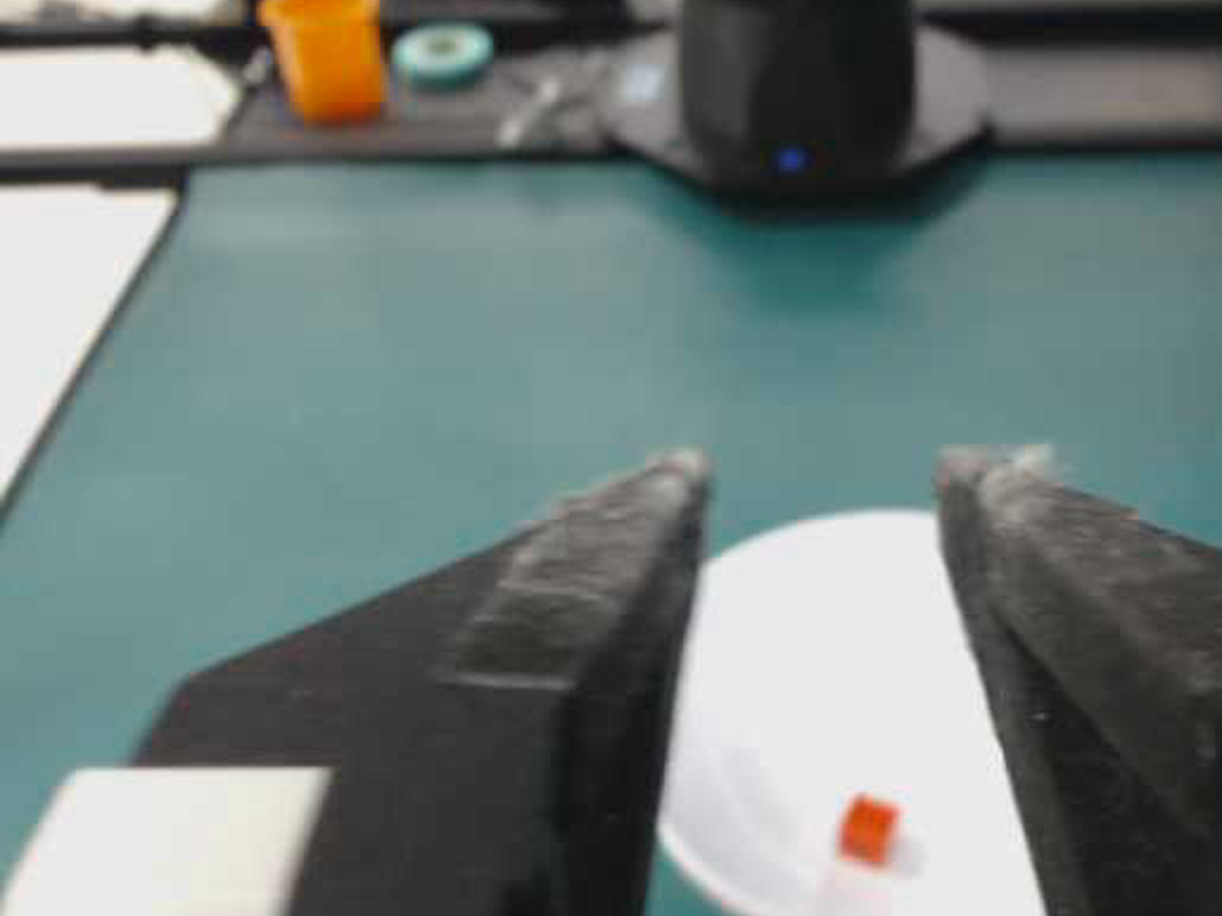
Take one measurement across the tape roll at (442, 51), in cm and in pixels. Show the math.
Actual size ≈ 5.8 cm
Edges: (392, 61), (492, 54)
Apparent size = √((492 − 392)² + (61 − 54)²) = 100 px
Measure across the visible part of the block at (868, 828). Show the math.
Actual size ≈ 1.9 cm
Edges: (859, 863), (878, 797)
Apparent size = √((878 − 859)² + (863 − 797)²) = 69 px
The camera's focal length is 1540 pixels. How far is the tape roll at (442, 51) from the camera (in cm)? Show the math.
Distance = focal length × actual size / apparent size = 1540 × 5.8 / 100 = 89.3 cm
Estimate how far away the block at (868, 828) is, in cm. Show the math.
Distance = focal length × actual size / apparent size = 1540 × 1.9 / 69 = 42.4 cm
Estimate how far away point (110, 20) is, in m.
0.94
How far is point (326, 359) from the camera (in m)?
0.67
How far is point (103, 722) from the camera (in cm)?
50.4
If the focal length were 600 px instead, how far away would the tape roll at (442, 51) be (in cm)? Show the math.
Distance = focal length × actual size / apparent size = 600 × 5.8 / 100 = 34.8 cm
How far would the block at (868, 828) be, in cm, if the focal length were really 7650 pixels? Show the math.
Distance = focal length × actual size / apparent size = 7650 × 1.9 / 69 = 210.7 cm
